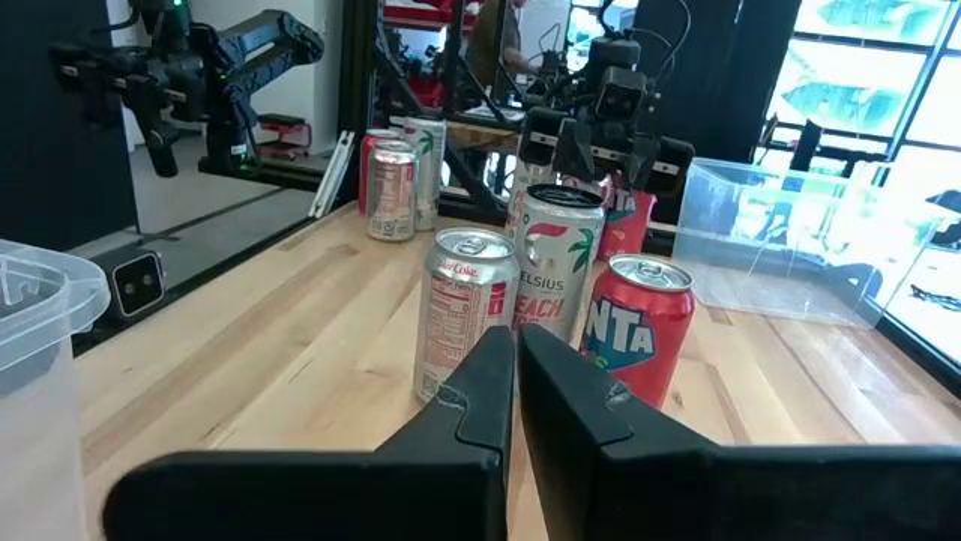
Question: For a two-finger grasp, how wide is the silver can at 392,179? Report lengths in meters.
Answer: 0.06 meters

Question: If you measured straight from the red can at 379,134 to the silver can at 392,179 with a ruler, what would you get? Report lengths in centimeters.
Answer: 8 centimeters

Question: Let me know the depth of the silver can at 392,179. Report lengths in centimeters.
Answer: 61 centimeters

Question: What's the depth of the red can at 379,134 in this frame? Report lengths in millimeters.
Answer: 644 millimeters

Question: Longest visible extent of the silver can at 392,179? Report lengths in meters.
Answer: 0.13 meters

